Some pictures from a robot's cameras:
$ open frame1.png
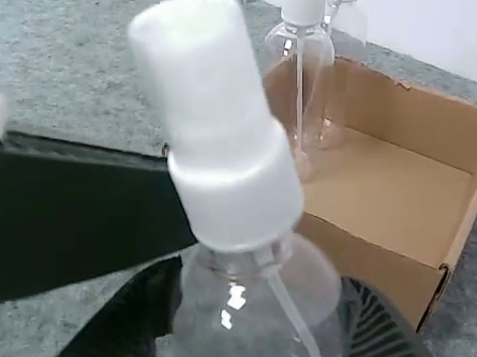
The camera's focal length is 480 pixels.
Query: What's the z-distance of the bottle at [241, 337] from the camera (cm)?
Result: 10.8 cm
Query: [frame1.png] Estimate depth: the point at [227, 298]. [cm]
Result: 10.7 cm
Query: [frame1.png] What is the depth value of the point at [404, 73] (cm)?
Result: 50.4 cm
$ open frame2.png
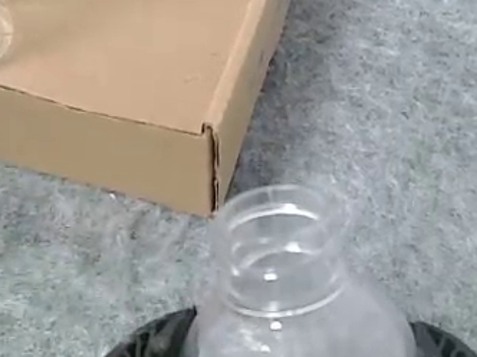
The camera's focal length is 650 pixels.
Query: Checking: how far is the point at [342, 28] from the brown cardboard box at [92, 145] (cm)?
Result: 13.0 cm
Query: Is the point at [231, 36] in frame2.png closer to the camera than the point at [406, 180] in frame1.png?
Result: yes
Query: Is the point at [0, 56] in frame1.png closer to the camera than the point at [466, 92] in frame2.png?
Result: no
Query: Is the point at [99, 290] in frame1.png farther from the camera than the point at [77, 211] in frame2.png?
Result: yes
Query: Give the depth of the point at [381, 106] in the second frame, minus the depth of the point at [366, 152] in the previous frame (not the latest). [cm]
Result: -13.2 cm
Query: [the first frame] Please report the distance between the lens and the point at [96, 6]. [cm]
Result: 59.2 cm
